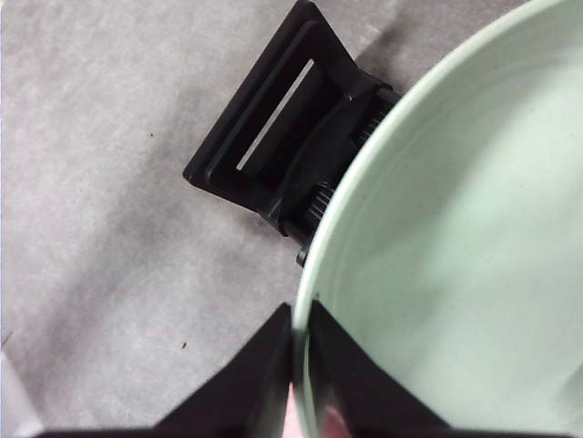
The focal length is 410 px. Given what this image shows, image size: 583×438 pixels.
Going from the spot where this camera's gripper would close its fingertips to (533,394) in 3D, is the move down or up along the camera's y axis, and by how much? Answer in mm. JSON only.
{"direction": "down", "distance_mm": 46}

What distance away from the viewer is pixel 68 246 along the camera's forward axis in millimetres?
377

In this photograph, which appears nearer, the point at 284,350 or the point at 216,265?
the point at 284,350

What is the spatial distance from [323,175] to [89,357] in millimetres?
252

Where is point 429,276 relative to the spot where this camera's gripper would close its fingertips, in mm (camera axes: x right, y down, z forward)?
(47, -8, 28)

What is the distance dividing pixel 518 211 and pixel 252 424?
0.125 meters

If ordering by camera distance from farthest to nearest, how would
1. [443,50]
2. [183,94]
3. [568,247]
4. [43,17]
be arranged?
[43,17] > [183,94] > [443,50] > [568,247]

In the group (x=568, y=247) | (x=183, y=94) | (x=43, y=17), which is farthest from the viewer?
(x=43, y=17)

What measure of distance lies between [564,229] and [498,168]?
0.137ft

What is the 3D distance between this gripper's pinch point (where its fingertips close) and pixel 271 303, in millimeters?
160

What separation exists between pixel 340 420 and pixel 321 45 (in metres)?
0.196

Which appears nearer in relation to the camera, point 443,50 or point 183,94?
point 443,50

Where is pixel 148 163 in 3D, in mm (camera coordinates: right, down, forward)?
(-129, -46, 353)

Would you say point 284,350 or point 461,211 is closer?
point 284,350

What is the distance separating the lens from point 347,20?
29.3 cm

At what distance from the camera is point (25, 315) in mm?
385

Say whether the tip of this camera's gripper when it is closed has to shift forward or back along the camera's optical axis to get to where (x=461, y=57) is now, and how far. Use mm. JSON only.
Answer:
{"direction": "back", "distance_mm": 31}

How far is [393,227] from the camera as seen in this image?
0.433ft

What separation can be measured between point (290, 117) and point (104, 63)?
0.833 feet

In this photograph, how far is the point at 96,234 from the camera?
364mm

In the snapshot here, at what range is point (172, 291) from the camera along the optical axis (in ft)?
1.040

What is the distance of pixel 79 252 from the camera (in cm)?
36.9

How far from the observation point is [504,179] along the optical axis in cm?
14.3

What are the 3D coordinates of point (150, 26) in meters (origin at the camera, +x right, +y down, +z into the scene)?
(-0.137, -0.176, 0.382)

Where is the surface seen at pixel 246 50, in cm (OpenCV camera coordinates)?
(-4.2, -13.3, 32.8)

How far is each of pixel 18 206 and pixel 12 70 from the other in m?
0.173

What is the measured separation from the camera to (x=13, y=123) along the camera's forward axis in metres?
0.452
